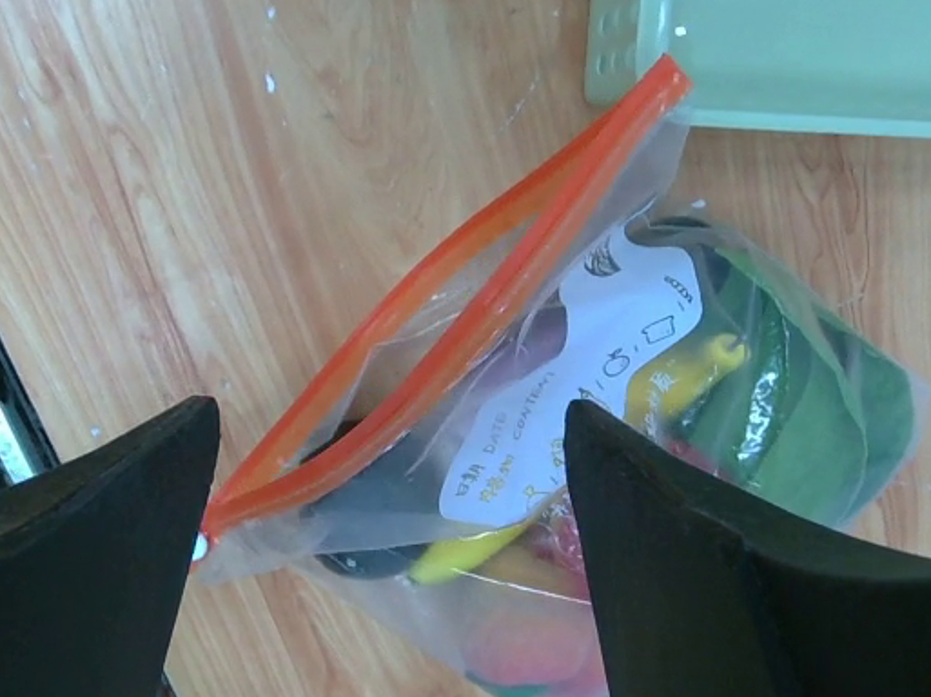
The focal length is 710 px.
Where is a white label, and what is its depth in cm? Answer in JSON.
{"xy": [628, 296], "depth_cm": 20.8}
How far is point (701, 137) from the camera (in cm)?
31.1
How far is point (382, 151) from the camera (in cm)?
29.2
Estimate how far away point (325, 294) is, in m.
0.303
